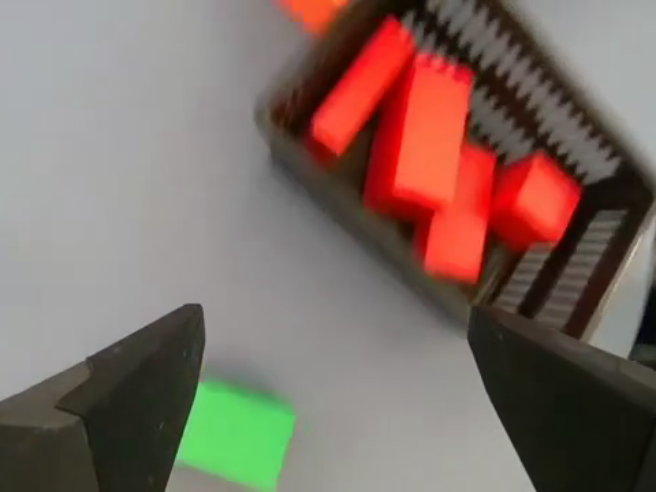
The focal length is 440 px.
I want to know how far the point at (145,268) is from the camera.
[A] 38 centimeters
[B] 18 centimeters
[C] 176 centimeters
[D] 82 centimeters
[B] 18 centimeters
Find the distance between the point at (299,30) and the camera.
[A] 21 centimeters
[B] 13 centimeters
[A] 21 centimeters
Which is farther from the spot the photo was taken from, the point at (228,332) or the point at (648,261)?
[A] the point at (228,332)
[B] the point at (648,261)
[B] the point at (648,261)
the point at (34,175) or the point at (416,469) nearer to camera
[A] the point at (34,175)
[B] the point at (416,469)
[A] the point at (34,175)
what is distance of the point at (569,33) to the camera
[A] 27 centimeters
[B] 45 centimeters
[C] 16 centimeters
[A] 27 centimeters
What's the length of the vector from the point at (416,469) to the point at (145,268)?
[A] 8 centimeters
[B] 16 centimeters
[B] 16 centimeters
